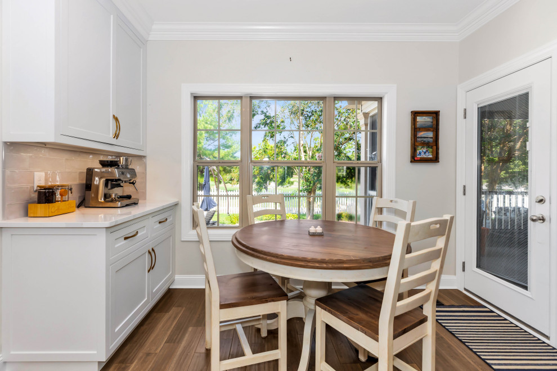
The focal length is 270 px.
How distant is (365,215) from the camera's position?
9.64 feet

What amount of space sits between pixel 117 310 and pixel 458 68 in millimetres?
3699

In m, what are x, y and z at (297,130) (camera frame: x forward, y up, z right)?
(2.94, 0.60, 0.21)

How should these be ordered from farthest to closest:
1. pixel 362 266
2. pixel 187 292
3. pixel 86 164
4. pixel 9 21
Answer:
pixel 187 292 → pixel 86 164 → pixel 9 21 → pixel 362 266

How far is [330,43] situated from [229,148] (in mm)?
1532

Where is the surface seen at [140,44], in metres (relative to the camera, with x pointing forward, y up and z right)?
(2.63, 1.39, -1.35)

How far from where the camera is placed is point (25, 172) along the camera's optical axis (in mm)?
1696

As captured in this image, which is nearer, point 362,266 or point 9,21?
point 362,266

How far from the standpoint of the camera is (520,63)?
2.12m

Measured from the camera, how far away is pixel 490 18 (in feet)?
7.92

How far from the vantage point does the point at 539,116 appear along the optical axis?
199 cm

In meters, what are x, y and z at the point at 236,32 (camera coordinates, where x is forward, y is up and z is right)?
(2.76, 1.57, -0.43)

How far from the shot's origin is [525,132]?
2113 mm

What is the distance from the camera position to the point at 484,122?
2.52 metres

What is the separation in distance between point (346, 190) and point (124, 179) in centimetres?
214

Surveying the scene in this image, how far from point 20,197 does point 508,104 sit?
3661 millimetres

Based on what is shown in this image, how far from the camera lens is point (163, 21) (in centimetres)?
269

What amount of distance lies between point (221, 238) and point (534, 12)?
3248 millimetres

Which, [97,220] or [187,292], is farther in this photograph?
[187,292]

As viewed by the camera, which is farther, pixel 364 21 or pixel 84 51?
pixel 364 21

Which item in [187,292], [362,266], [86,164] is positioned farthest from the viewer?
[187,292]

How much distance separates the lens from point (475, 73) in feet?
8.46

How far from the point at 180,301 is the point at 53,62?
210 centimetres
